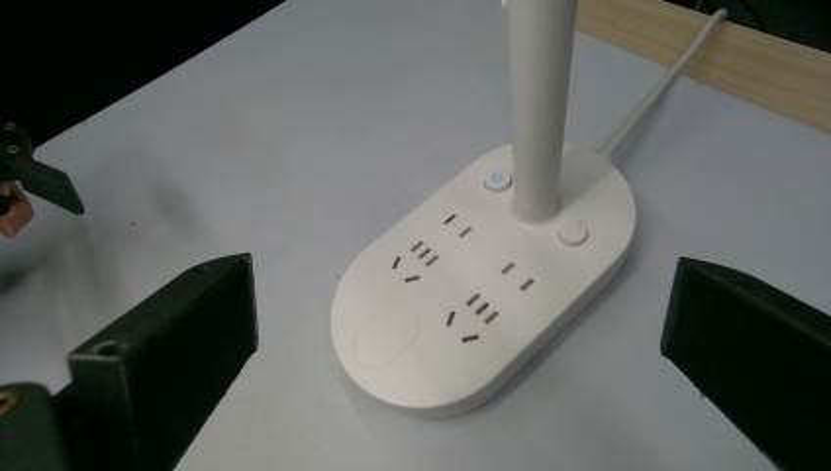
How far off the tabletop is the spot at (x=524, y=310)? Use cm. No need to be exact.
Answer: 3 cm.
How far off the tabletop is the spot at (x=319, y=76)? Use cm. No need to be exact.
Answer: 0 cm.
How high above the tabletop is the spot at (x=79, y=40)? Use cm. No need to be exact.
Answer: 3 cm.
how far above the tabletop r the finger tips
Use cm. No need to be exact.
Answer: 13 cm.
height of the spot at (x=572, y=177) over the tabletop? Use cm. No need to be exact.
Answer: 3 cm.
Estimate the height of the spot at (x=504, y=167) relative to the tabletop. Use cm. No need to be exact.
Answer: 3 cm.
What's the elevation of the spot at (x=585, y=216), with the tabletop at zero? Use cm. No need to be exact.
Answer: 3 cm.
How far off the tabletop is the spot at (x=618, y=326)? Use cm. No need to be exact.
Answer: 0 cm.
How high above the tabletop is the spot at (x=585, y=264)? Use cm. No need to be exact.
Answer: 3 cm.
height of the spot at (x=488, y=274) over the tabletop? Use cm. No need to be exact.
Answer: 3 cm.
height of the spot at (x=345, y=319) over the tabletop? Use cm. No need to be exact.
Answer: 3 cm.
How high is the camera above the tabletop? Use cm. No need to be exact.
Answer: 22 cm.
